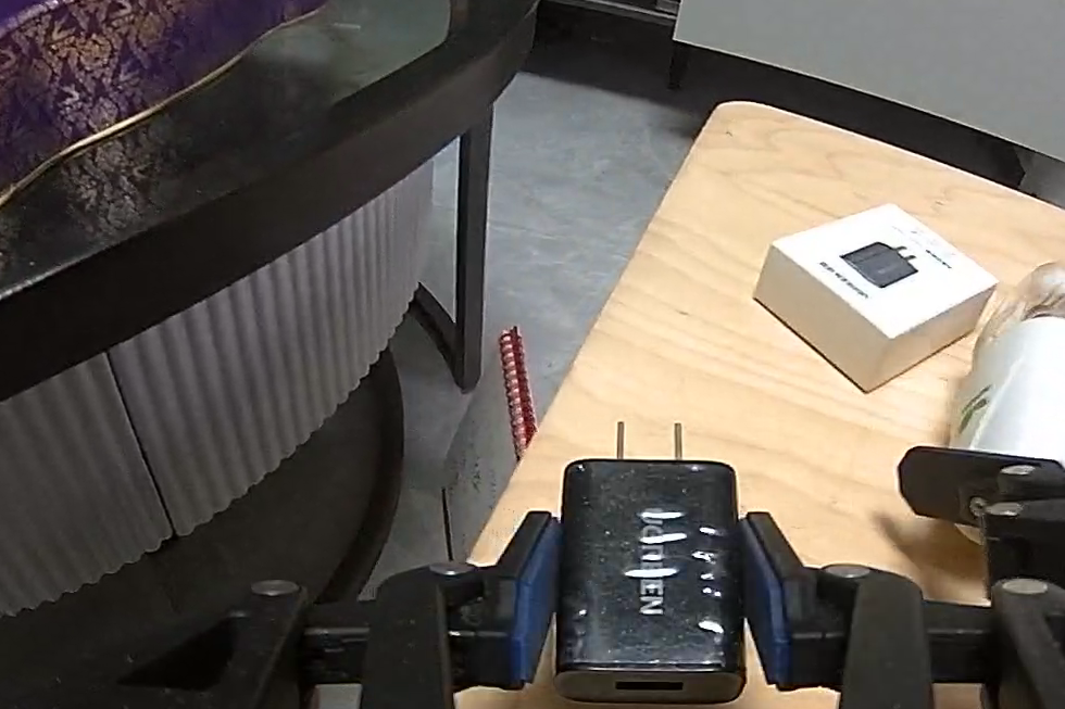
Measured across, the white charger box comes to 0.066 m.
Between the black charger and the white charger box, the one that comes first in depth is the black charger.
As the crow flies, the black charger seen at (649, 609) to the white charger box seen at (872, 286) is 0.171 m.
